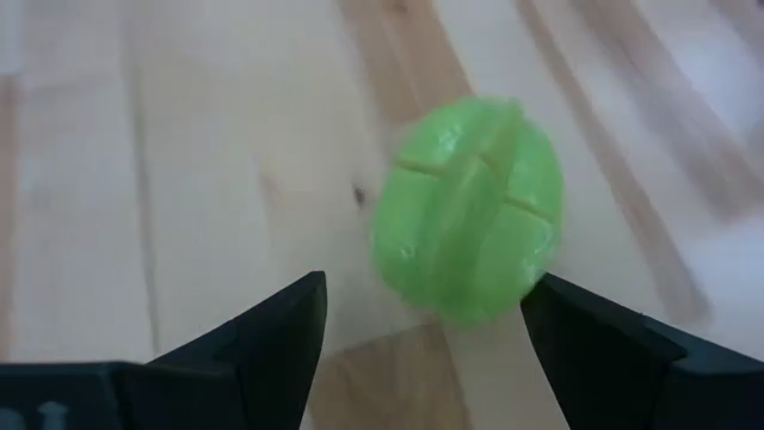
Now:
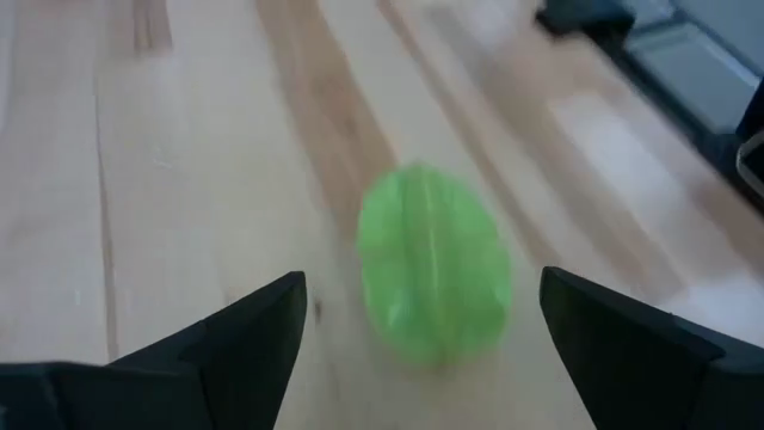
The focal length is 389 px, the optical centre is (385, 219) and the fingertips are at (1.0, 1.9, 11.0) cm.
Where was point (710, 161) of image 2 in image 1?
out of view
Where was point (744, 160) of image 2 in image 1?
out of view
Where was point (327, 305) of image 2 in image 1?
[369, 192]
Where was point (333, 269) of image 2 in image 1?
[376, 156]
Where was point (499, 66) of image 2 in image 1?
out of view
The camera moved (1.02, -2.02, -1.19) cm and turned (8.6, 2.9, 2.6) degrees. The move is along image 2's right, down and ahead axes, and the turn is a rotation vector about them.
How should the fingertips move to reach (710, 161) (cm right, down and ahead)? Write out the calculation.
Same point in image 1: out of view, so can't triangulate
Depth by eye ≈ 18.5 cm
Right of the camera ≈ 15.7 cm
Down from the camera ≈ -2.8 cm
From the fingertips = (right, down, depth) − fingertips = (15.7, -2.8, 18.5) − (1.0, 1.9, 11.0) = (14.7, -4.7, 7.5) cm
Between the fingers? no
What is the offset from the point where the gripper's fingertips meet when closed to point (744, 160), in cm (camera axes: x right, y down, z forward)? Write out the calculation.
Same point in image 1: out of view, so can't triangulate
Depth by eye ≈ 17.0 cm
Right of the camera ≈ 15.9 cm
Down from the camera ≈ -2.6 cm
From the fingertips = (right, down, depth) − fingertips = (15.9, -2.6, 17.0) − (1.0, 1.9, 11.0) = (14.9, -4.5, 6.0) cm
Between the fingers? no
